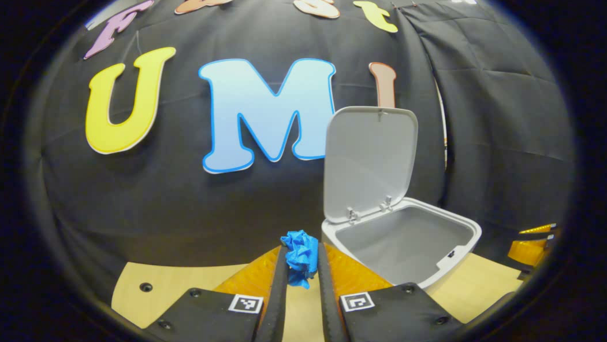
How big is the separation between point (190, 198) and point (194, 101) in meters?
0.293

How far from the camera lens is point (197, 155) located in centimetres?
41.9

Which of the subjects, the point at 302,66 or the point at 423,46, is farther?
the point at 423,46

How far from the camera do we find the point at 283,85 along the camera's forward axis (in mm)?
456

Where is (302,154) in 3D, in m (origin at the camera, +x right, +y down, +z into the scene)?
(-0.003, -0.053, 0.512)

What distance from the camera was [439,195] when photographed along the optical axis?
0.790m

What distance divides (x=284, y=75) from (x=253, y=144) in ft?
0.793

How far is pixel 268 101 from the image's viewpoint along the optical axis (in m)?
0.447

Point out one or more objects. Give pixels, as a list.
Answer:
- tabletop [172,289]
- garbage bin [401,243]
- crumpled paper [300,256]

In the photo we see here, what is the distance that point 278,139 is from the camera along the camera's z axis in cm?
47.8

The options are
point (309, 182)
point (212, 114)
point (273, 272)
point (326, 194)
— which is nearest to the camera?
point (273, 272)

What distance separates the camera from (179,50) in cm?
33.1

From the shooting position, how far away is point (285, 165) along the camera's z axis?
1.660 ft

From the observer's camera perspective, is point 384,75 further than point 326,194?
Yes

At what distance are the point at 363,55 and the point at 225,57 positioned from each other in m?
0.497

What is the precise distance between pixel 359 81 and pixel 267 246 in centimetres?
70.7

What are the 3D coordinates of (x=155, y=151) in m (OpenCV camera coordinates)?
(-0.395, -0.054, 0.376)

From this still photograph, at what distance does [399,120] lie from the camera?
0.912ft
